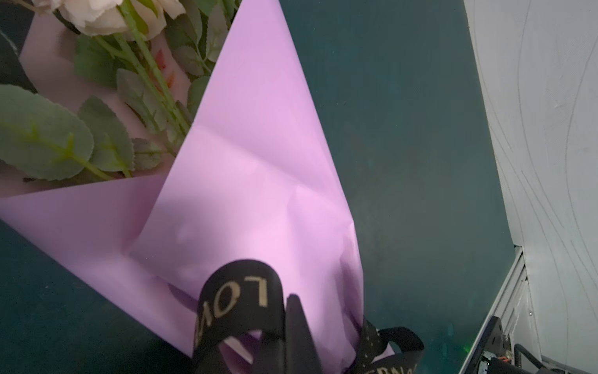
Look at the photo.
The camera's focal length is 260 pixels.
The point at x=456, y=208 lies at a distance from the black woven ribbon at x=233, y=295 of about 45.0 centimeters.
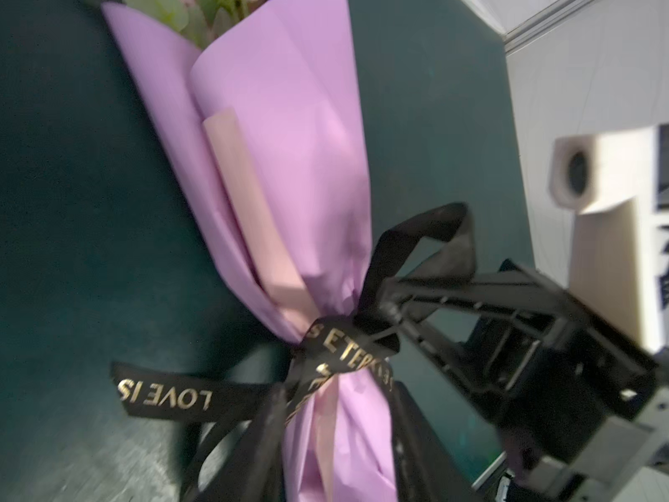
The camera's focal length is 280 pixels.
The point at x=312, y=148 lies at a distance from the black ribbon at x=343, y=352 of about 12.0 centimeters.
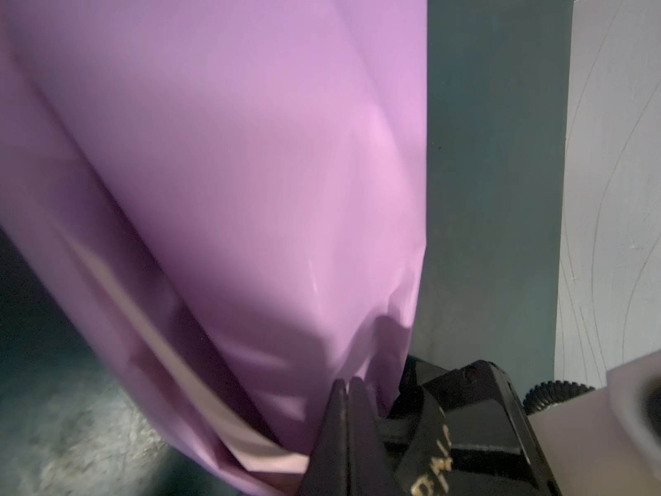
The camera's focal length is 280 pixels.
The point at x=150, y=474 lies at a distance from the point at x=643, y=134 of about 71.5 centimeters.
